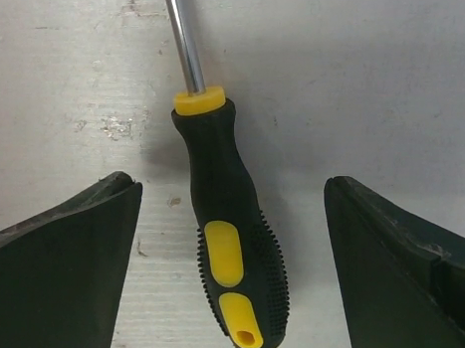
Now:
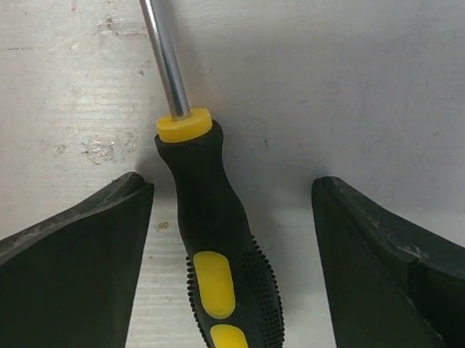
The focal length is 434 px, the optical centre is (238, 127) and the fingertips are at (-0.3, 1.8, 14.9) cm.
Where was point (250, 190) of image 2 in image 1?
[259, 168]
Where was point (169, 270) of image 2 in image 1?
[180, 247]
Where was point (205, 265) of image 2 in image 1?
[216, 235]
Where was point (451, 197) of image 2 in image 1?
[450, 178]
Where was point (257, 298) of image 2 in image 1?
[264, 269]
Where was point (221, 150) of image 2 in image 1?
[233, 126]
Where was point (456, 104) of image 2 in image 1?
[455, 88]
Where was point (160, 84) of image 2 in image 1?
[178, 61]
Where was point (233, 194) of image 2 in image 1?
[243, 169]
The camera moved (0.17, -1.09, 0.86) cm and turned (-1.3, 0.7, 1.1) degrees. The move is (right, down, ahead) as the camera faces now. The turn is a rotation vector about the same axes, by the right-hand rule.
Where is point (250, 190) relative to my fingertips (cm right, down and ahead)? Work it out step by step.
In image 1: (259, 168)
Lens distortion: small
Without the rotation = (259, 168) rotated by (1.3, -0.7, -1.1) degrees = (254, 158)
Disparity in y = 158 − 190 = -32 px
Pixels from centre = 158 − 127 = 31 px
Depth = (focal length × move down − pixels from centre × move ahead) ÷ disparity = (434 × (-1.09) − 31 × 0.86) ÷ (-32) = (-473.06 − 26.66) ÷ (-32) = -499.72 ÷ (-32) = 15.6 cm
Right of the camera = (x − centre x) × depth ÷ focal length = (250 − 238) × 15.6 ÷ 434 = 0.4 cm
Down from the camera = (y − centre y) × depth ÷ focal length = (190 − 127) × 15.6 ÷ 434 = 2.3 cm
Offset = (right, down, depth) − fingertips = (0.4, 2.3, 15.6) − (-0.3, 1.8, 14.9) = (0.7, 0.5, 0.7) cm
Between the fingers? yes
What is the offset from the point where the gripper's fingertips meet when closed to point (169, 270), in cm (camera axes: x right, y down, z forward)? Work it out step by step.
In image 1: (180, 247)
Lens distortion: small
Without the rotation = (180, 247) rotated by (1.3, -0.7, -1.1) degrees = (177, 238)
Disparity in y = 238 − 270 = -32 px
Pixels from centre = 238 − 127 = 111 px
Depth = (focal length × move down − pixels from centre × move ahead) ÷ disparity = (434 × (-1.09) − 111 × 0.86) ÷ (-32) = (-473.06 − 95.46) ÷ (-32) = -568.52 ÷ (-32) = 17.8 cm
Right of the camera = (x − centre x) × depth ÷ focal length = (169 − 238) × 17.8 ÷ 434 = -2.8 cm
Down from the camera = (y − centre y) × depth ÷ focal length = (270 − 127) × 17.8 ÷ 434 = 5.9 cm
Offset = (right, down, depth) − fingertips = (-2.8, 5.9, 17.8) − (-0.3, 1.8, 14.9) = (-2.5, 4.1, 2.9) cm
Between the fingers? no
